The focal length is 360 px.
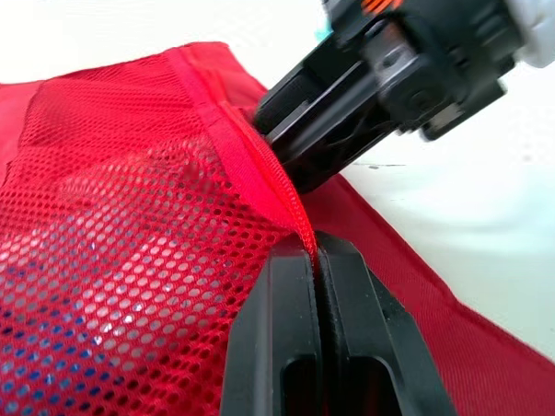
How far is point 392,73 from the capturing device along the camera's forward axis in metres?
0.090

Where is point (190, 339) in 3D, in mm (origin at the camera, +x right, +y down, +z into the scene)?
(-23, 34, 93)

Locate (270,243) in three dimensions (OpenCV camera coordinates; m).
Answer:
(-0.002, 0.011, 0.110)

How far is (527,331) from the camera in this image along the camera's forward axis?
0.109m

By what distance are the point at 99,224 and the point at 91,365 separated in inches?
1.98

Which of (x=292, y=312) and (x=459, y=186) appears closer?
(x=292, y=312)

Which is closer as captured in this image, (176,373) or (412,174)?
(176,373)

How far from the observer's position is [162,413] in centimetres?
8.1

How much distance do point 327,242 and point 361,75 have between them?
0.053 meters

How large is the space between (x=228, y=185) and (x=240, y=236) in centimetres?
2.2

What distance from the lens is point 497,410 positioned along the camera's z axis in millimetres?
90

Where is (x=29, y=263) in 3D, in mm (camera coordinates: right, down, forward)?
(-81, 18, 117)

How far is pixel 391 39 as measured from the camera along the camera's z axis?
0.298 ft

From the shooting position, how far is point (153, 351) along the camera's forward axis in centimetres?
9.2

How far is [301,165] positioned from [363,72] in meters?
0.033

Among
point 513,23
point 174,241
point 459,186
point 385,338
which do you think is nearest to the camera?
point 385,338

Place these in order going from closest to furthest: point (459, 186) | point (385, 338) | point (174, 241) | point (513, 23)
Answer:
point (385, 338)
point (513, 23)
point (174, 241)
point (459, 186)

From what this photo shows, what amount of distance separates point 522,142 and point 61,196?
21.2cm

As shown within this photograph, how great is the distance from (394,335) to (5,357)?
0.099m

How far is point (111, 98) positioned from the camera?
203mm

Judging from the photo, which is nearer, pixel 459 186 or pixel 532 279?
pixel 532 279

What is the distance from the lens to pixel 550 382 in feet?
0.308

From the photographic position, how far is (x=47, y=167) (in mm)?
159
